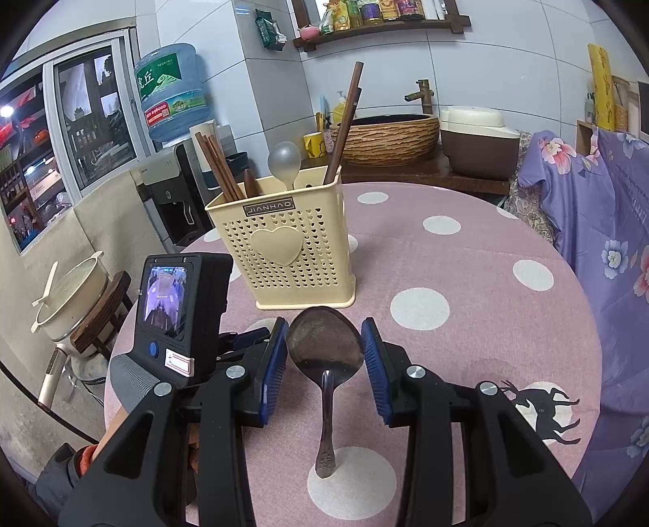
Now determine: the spot at [452, 270] or the spot at [338, 318], which is farther from the camera?
spot at [452, 270]
Of the spot at [347, 124] and the spot at [171, 148], which has the smaller depth?
spot at [347, 124]
Which sits closer to the camera, the spot at [173, 249] or the spot at [497, 299], in this frame?
spot at [497, 299]
the depth at the spot at [343, 230] in metres? Digits only.
0.248
